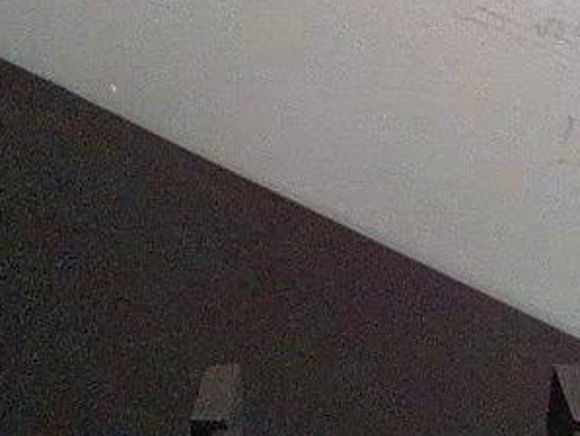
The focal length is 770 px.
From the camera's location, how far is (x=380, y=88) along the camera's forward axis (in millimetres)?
420

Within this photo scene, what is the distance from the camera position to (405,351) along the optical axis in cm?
38.7

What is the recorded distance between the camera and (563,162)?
40.2cm

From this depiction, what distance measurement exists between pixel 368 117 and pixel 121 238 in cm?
14.9

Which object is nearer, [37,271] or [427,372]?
[37,271]

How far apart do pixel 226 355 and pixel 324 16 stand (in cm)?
18.7

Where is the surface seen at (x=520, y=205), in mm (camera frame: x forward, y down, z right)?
(422, -7, 130)

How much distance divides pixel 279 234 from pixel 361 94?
90mm

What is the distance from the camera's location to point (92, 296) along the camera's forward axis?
35.1 centimetres

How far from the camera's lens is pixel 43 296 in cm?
34.2

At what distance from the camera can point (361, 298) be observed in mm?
406

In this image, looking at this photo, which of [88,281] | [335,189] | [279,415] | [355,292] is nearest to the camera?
[279,415]

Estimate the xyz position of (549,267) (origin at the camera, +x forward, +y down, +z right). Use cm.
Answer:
(43.2, 2.8, 14.9)

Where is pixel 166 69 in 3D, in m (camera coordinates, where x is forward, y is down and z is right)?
(0.461, -0.090, -0.073)

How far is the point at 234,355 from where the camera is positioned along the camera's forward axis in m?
0.35

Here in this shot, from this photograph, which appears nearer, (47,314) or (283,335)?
(47,314)

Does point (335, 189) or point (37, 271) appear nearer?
point (37, 271)

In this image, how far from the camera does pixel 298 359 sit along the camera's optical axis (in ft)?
1.18

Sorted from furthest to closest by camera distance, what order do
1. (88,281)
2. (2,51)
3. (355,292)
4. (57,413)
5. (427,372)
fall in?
(2,51) → (355,292) → (427,372) → (88,281) → (57,413)

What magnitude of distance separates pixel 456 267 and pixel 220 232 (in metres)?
0.14

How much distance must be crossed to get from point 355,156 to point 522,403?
0.16 m

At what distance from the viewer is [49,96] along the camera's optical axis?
466mm

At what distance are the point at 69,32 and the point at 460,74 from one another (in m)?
0.24
